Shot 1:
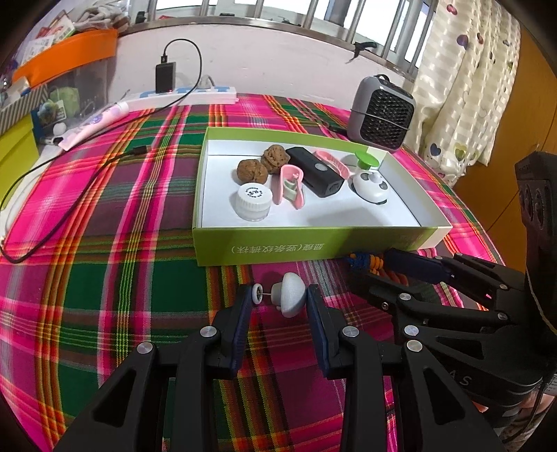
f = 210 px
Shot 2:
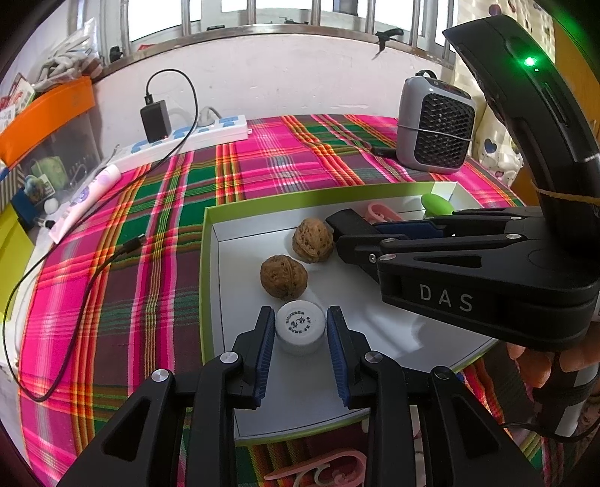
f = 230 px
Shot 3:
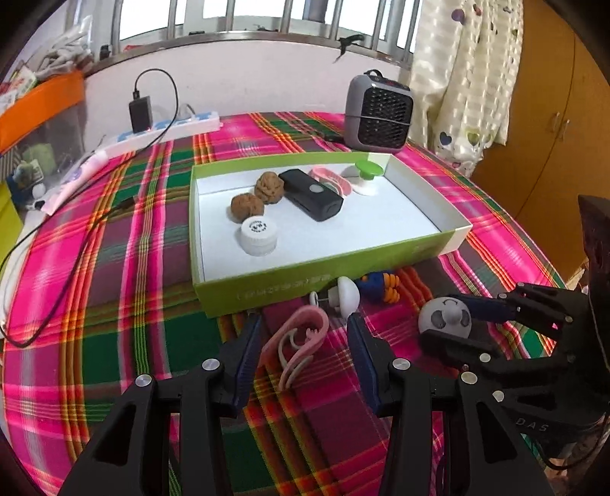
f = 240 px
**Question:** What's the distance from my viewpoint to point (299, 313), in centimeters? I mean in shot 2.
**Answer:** 12 cm

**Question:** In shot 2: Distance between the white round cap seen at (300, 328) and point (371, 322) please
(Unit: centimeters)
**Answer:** 5 cm

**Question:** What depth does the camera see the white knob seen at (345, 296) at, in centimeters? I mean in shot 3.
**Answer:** 13 cm

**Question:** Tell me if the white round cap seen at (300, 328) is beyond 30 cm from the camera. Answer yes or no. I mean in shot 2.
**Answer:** no

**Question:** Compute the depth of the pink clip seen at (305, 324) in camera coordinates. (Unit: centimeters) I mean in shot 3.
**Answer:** 13 cm

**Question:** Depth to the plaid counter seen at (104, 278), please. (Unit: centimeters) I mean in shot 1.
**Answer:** 11 cm

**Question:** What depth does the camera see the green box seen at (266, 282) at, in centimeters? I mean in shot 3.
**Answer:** 13 cm

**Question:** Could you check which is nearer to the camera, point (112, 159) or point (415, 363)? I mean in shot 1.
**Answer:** point (415, 363)

